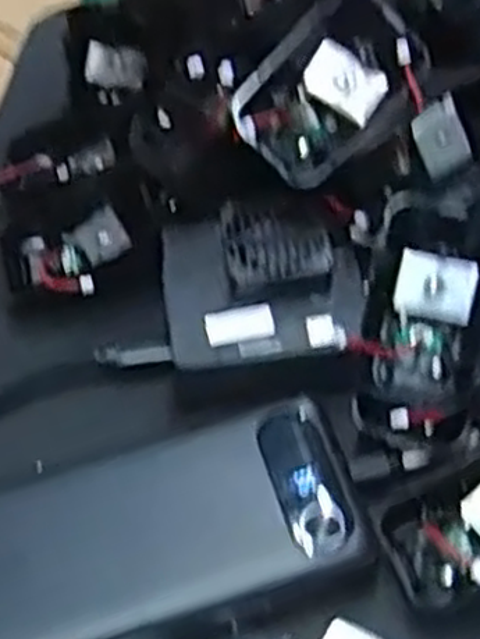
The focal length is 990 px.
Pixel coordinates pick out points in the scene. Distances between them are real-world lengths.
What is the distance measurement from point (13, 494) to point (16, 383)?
60 millimetres

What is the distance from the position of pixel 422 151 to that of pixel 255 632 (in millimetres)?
191

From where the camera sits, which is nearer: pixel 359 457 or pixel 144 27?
pixel 359 457

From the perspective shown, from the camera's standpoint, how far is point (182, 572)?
330 millimetres

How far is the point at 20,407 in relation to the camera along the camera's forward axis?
395mm

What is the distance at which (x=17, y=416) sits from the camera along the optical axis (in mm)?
393

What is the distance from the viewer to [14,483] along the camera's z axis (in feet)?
1.170

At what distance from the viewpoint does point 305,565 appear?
32.8cm

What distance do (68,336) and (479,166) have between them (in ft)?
0.583

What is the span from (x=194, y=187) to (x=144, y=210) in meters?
0.031

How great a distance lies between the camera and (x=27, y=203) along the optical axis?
0.440 meters

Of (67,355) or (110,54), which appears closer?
(67,355)

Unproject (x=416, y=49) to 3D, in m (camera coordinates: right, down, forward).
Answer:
(0.066, -0.100, 0.378)

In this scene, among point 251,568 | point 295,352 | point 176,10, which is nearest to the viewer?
point 251,568

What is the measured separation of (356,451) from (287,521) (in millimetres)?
44

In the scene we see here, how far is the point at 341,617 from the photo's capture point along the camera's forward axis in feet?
1.091

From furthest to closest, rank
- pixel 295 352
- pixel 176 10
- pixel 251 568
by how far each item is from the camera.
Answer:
pixel 176 10, pixel 295 352, pixel 251 568

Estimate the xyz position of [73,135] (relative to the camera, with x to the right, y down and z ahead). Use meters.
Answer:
(-0.075, -0.082, 0.462)

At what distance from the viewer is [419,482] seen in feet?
1.143

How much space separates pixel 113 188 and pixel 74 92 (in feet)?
0.304

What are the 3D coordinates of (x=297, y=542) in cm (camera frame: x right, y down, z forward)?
(1.9, 7.6, 33.2)

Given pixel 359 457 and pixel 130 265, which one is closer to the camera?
pixel 359 457

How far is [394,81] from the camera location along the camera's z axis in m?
0.381
